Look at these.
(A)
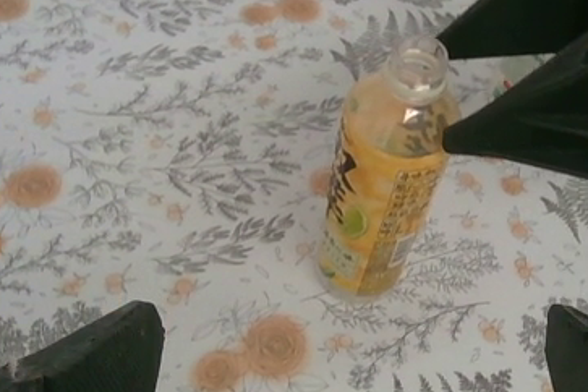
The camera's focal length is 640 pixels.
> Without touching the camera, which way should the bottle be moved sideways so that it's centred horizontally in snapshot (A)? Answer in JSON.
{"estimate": "left"}
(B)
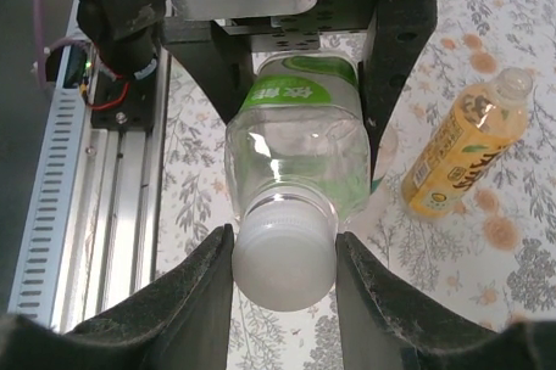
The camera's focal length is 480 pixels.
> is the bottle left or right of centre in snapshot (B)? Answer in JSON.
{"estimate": "right"}
